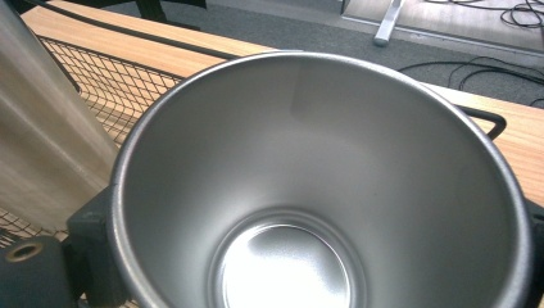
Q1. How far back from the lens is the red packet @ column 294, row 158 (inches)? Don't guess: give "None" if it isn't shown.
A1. None

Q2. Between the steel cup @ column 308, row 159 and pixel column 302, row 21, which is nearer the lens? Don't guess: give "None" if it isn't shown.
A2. the steel cup @ column 308, row 159

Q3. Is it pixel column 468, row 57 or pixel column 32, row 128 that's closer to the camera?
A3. pixel column 32, row 128

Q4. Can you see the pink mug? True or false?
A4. false

